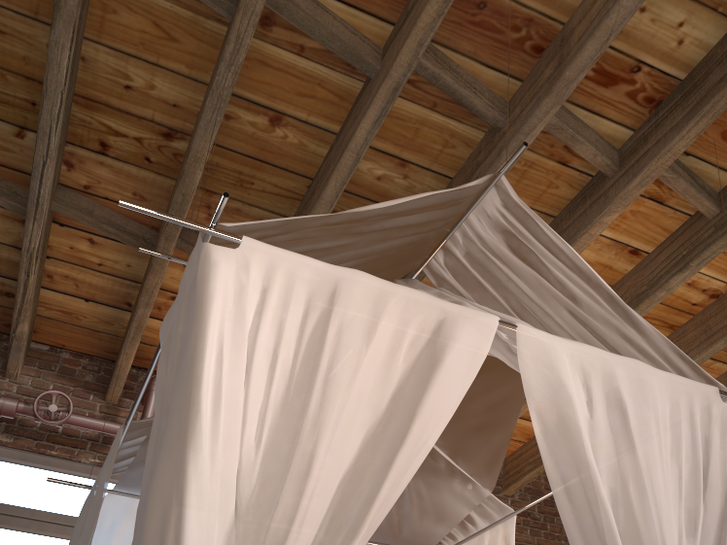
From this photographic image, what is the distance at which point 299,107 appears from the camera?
390 cm

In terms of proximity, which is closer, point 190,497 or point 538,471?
point 190,497

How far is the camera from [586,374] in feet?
8.38

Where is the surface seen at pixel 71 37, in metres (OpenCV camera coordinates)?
(-1.07, -0.85, 3.39)

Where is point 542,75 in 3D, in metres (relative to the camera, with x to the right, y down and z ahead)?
(0.72, -0.79, 3.48)

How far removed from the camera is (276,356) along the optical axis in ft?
7.24

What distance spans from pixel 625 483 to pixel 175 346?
1.33 m

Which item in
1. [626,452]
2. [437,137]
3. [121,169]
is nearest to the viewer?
[626,452]

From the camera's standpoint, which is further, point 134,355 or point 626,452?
point 134,355

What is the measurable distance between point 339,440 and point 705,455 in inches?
48.8

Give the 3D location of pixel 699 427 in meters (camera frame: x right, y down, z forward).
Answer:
(1.07, 0.49, 2.61)

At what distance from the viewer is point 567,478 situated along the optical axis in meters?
2.36

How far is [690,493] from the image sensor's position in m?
2.51

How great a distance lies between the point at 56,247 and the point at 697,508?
366cm

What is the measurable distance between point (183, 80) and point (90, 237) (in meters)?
1.29

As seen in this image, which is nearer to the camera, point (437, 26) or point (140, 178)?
point (437, 26)

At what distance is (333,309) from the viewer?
7.52 feet

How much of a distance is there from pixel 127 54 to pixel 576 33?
6.02ft

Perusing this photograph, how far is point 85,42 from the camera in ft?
12.3

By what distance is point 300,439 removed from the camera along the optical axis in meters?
2.08

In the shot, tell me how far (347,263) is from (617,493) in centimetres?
117

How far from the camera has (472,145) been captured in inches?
156

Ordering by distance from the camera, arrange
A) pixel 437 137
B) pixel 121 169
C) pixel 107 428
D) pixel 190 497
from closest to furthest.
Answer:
1. pixel 190 497
2. pixel 437 137
3. pixel 121 169
4. pixel 107 428
